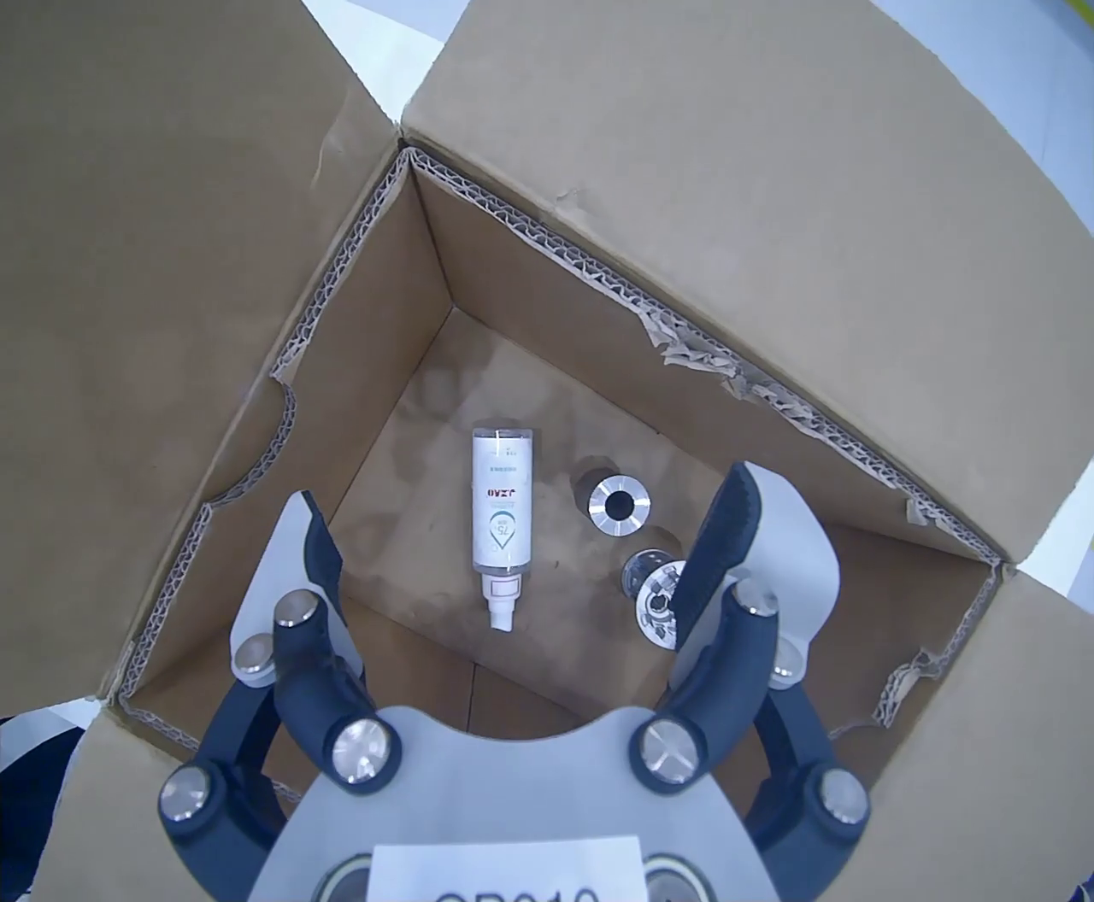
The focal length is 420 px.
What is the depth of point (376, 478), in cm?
30.1
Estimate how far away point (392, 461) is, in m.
0.300
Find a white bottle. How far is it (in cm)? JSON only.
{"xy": [499, 452], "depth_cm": 26.5}
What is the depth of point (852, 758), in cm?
19.1
